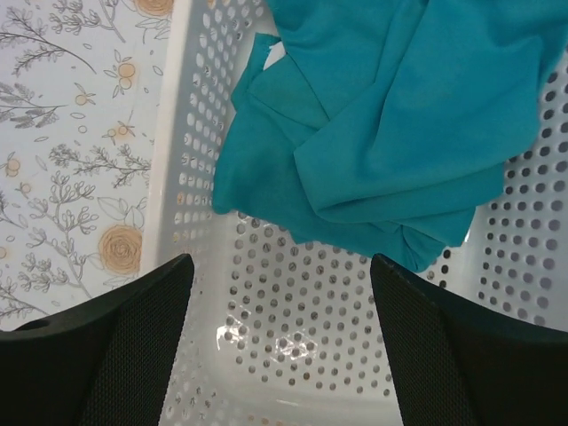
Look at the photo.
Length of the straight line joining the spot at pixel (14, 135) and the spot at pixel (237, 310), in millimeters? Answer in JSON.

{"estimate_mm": 220}

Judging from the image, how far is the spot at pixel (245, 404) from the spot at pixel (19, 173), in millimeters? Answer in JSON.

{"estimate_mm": 250}

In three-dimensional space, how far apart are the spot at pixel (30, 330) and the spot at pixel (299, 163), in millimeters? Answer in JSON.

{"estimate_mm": 182}

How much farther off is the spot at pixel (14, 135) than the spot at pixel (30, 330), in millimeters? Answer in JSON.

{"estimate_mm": 199}

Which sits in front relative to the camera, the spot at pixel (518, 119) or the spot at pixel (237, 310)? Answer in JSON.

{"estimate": "spot at pixel (518, 119)"}

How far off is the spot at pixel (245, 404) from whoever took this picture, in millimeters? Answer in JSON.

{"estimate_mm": 267}

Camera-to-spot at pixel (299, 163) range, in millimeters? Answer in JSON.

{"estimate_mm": 230}

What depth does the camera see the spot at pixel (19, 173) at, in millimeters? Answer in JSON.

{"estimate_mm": 268}

